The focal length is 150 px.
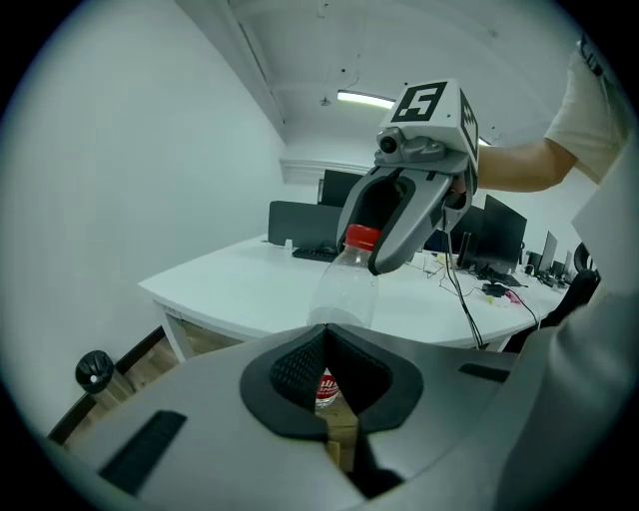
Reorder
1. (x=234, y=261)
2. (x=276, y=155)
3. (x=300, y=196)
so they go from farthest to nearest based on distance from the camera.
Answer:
(x=300, y=196)
(x=276, y=155)
(x=234, y=261)

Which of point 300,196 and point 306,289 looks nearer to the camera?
point 306,289

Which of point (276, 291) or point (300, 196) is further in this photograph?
point (300, 196)

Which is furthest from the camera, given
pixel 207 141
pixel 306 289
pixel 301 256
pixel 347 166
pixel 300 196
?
pixel 300 196

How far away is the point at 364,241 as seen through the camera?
11.7 cm

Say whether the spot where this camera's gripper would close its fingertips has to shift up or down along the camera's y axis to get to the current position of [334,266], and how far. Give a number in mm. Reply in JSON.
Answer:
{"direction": "up", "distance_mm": 41}

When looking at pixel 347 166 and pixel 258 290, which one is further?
pixel 347 166

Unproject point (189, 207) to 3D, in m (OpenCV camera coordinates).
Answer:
(-1.088, -0.363, 0.960)

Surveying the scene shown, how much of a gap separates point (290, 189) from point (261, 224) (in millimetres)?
1453

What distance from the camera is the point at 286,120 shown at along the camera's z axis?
2.927 metres

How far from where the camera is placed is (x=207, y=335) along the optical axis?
918 mm

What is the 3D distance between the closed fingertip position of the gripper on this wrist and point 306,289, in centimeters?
31.8

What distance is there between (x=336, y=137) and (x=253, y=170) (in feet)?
7.274

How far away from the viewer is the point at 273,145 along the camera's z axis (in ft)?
8.026

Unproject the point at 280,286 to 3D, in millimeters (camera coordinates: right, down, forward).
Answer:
(-122, 101, 414)

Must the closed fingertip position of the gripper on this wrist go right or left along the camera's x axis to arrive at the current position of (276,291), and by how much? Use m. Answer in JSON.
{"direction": "left", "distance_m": 0.134}

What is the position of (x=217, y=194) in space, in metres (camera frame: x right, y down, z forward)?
(-1.065, -0.580, 1.280)

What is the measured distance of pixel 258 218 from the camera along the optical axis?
2.267 metres

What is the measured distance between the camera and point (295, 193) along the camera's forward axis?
134.05 inches

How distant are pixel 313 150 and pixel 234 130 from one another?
7.084 ft

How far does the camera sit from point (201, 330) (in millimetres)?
941

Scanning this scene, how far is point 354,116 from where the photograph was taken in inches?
107.89

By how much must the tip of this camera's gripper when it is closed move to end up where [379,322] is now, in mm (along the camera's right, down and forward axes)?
(121, 108, 200)

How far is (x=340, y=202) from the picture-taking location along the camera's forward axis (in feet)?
2.793

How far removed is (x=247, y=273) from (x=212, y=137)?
150.1 cm

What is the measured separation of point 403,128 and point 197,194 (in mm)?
1521

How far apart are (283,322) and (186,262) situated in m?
0.477
